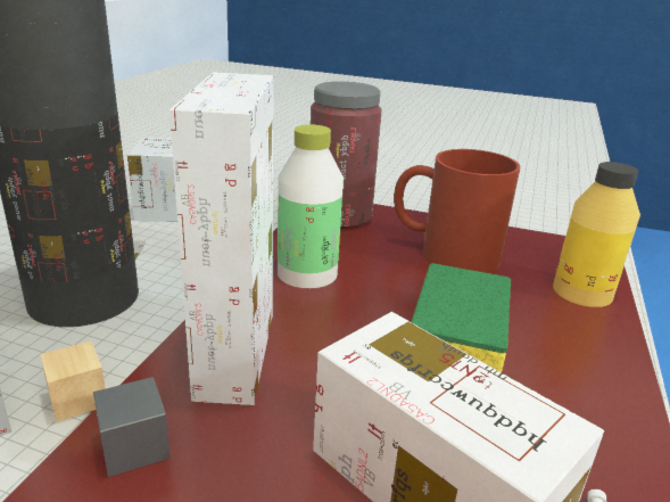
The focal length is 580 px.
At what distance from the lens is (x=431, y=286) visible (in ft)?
1.495

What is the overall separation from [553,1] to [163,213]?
254.0 centimetres

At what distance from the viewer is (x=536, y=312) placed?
1.621 feet

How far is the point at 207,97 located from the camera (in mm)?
312

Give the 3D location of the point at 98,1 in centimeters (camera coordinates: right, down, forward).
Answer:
(-15.5, -16.3, 37.1)

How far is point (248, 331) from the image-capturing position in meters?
0.347

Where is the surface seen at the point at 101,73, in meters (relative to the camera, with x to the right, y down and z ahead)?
(-0.158, -0.120, 0.385)

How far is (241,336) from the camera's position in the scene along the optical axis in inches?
13.71

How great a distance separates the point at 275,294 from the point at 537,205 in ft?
1.267

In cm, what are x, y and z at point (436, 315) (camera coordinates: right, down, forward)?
(7.3, 4.7, 41.8)

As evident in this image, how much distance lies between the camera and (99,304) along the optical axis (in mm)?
442

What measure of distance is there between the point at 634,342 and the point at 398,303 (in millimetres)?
188

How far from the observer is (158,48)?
159.3cm

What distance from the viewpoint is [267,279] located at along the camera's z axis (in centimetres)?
41.4

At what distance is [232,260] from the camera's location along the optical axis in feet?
1.064
